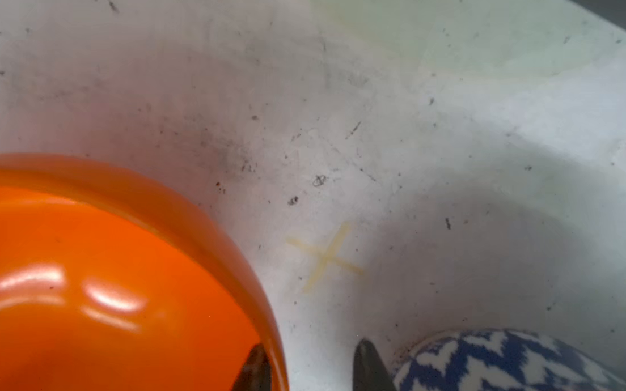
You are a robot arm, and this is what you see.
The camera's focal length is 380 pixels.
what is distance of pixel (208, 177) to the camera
Looks like 0.130 metres.
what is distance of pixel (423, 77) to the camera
Looks like 0.120 metres.
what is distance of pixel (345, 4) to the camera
Looks like 0.109 metres.
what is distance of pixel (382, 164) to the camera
Looks like 0.132 metres.
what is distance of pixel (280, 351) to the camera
Looks like 0.091 metres.
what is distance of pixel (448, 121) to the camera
Looks like 0.127 metres.
